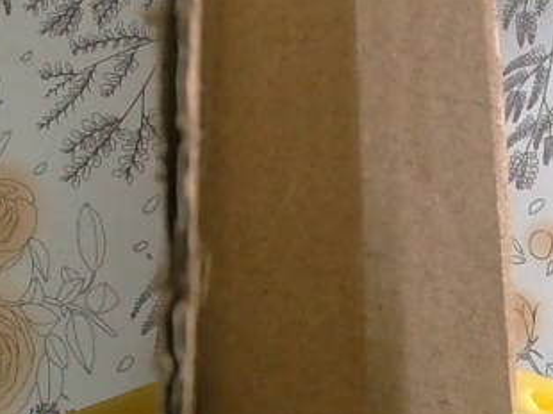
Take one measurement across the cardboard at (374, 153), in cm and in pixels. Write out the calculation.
Actual size: about 3.4 cm
Endpoints: (181, 153), (500, 153)
Apparent size = 500 - 181 = 319 px
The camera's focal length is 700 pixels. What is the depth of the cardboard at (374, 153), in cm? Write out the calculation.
Depth = focal length * actual size / apparent size = 700 * 3.4 / 319 = 7.5 cm
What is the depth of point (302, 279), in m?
0.069
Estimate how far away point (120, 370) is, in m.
0.204
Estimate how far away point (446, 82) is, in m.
0.075
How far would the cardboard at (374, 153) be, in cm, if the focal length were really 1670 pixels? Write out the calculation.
Depth = focal length * actual size / apparent size = 1670 * 3.4 / 319 = 17.8 cm
